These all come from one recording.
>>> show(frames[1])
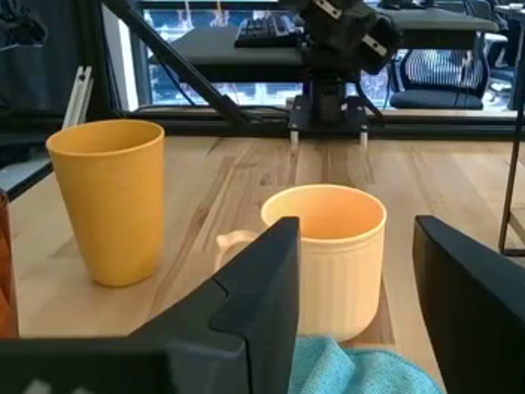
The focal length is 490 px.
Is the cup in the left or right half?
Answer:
left
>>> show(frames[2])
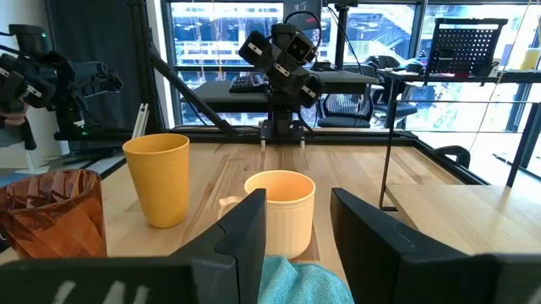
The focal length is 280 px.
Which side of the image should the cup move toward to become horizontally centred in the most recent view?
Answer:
right
